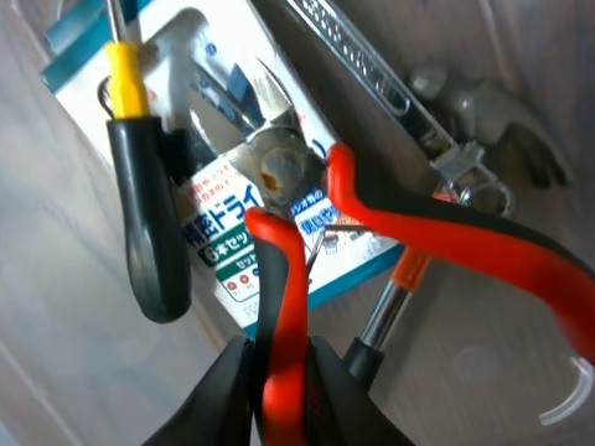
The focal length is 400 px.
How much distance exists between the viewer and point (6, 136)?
0.17 meters

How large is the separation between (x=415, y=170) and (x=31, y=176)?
16.9 centimetres

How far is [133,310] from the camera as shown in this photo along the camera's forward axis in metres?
0.20

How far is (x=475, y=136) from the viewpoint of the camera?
0.14m

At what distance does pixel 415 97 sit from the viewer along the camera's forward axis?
142mm

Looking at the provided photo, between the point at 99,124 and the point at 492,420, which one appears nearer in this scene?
the point at 99,124

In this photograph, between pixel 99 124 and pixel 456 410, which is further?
pixel 456 410

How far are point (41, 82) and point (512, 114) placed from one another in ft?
0.62

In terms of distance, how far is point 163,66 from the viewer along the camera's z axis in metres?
0.14

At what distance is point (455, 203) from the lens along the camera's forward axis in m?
0.14

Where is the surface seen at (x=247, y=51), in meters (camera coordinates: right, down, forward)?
(-0.017, -0.057, 0.131)

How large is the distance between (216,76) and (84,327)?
0.15m

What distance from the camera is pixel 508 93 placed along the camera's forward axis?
0.506 ft

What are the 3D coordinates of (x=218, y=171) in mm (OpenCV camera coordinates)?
(-29, -19, 144)

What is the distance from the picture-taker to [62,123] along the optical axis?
0.549ft

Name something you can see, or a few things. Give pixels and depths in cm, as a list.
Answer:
- small blue-and-white box (232, 242): 15.3 cm
- yellow collar (128, 84): 12.6 cm

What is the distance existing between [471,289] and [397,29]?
11.3 centimetres

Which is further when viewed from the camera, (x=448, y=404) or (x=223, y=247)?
(x=448, y=404)
